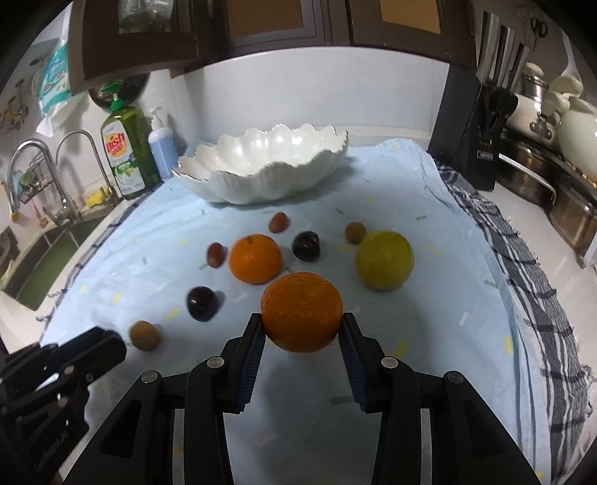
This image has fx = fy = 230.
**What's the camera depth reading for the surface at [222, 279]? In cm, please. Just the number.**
20.9

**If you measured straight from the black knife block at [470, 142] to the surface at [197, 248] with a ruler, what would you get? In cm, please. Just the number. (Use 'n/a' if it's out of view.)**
45.0

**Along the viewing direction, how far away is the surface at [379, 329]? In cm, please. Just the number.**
15.7

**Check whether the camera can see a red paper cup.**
No

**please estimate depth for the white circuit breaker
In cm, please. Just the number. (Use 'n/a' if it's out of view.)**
n/a

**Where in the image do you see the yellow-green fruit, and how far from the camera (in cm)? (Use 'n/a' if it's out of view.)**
[384, 259], 16.1 centimeters

